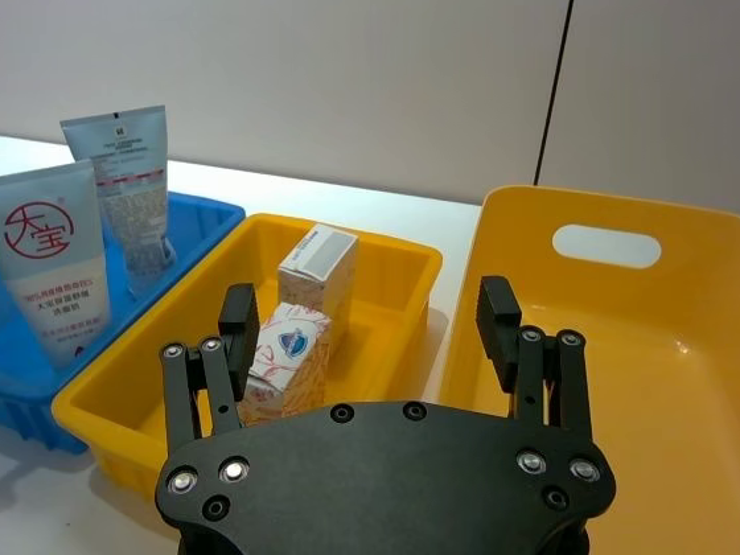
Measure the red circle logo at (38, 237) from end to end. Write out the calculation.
Real size ≈ 3.4 cm
Opposite edges: (38, 202), (38, 258)
Size in the image = 258 - 202 = 56 px
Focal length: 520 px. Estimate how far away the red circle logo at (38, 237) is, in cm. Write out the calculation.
Distance = focal length * real size / size in the image = 520 * 3.4 / 56 = 31.6 cm
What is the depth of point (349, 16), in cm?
55.0
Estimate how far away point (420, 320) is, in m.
0.377
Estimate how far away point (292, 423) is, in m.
0.120
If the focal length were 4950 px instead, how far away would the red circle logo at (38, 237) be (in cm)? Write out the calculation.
Distance = focal length * real size / size in the image = 4950 * 3.4 / 56 = 300.5 cm
